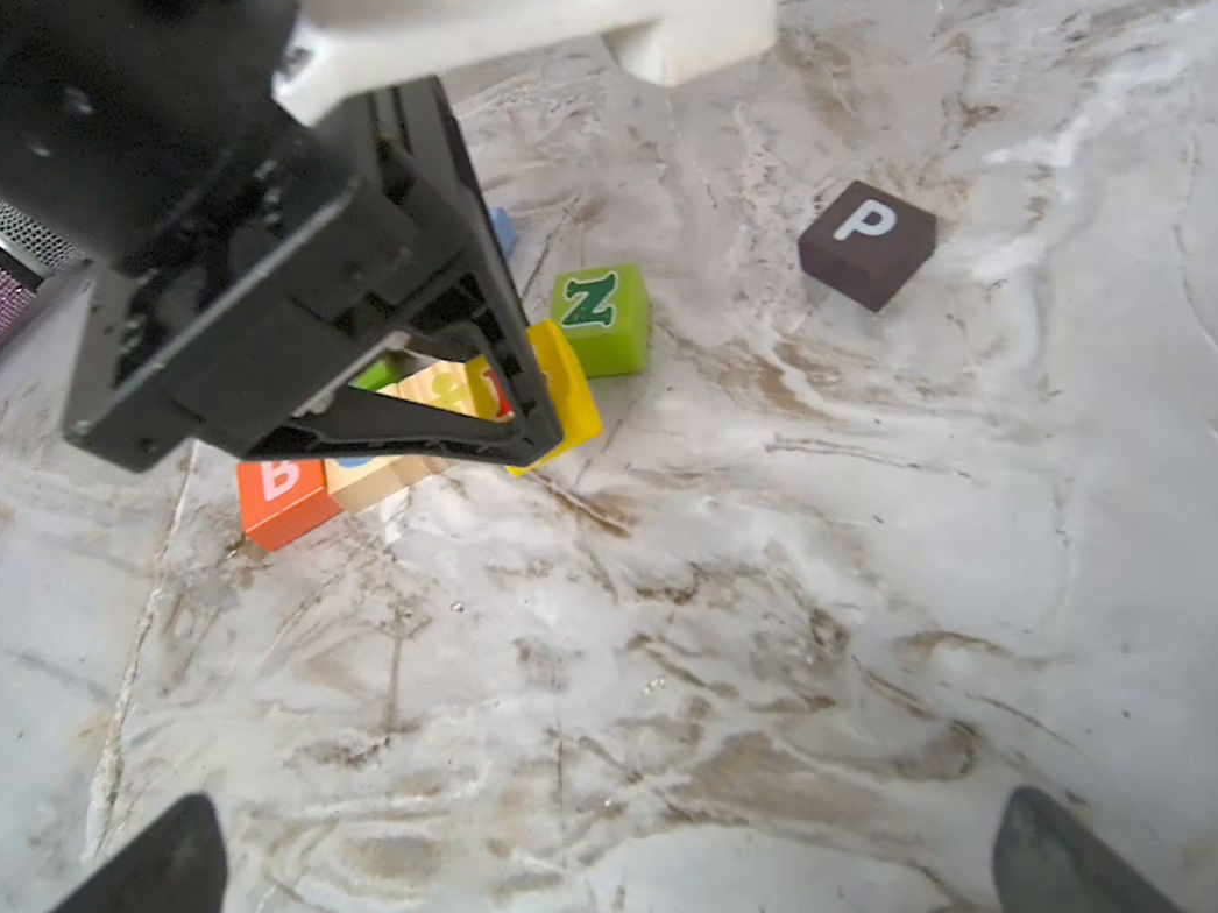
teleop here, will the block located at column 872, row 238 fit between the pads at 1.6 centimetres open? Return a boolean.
False
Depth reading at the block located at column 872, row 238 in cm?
I'd say 23.5 centimetres.
